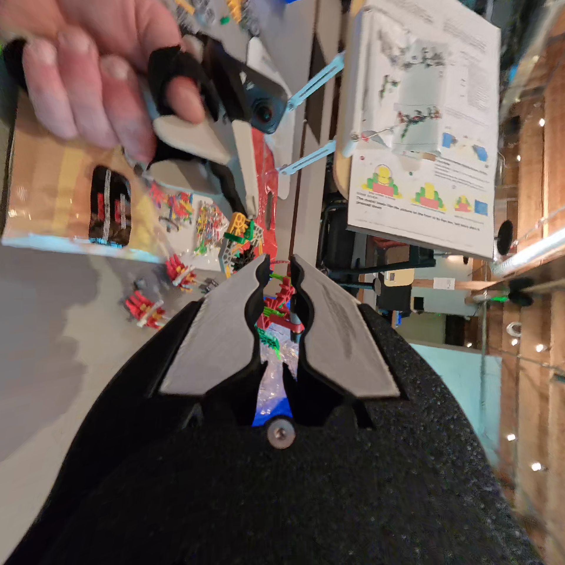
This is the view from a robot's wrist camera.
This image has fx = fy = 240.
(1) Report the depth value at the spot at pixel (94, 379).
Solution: About 22.0 centimetres.
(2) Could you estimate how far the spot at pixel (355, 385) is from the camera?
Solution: About 6.6 centimetres.
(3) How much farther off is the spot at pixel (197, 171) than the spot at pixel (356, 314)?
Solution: About 8.9 centimetres.
